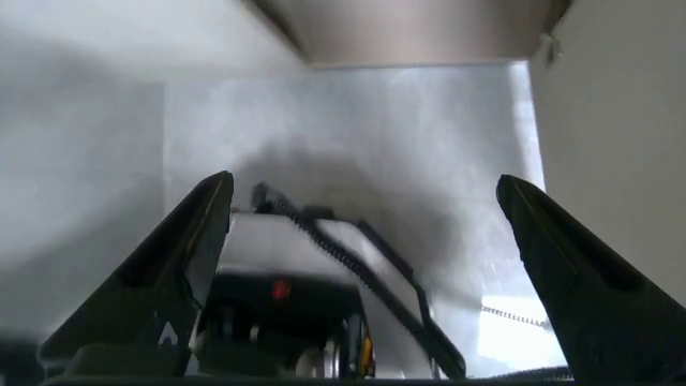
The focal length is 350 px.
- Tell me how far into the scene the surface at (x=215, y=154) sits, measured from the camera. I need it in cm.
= 86
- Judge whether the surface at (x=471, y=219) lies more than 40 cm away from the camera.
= Yes
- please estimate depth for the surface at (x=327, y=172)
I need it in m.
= 0.79
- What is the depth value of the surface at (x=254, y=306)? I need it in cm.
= 58
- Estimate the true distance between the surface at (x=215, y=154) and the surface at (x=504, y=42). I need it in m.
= 0.69
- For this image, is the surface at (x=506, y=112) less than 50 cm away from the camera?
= No
